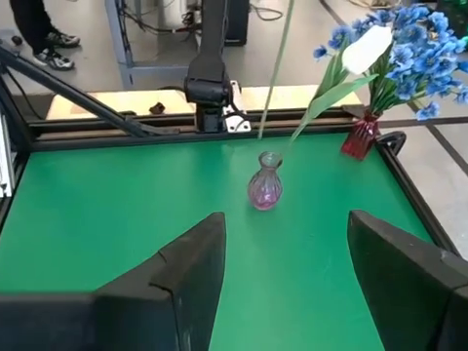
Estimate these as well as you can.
Query: If you pan a magnifier downward starting at the photo's top edge, which of the small red vase seen at 360,141 or the white flower seen at 364,52 does it pass over first?
Result: the white flower
Query: Scanning the image left to right, which of the pink vase seen at 264,184 or the white flower seen at 364,52 would the arm reach last?
Result: the white flower
Query: Someone says the small red vase seen at 360,141 is farther from the camera than the white flower seen at 364,52. Are they right?
Result: yes
Query: With pixel x growing to the right, is the x of the white flower seen at 364,52 minus the x of the pink vase seen at 264,184 negative or positive?
Result: positive
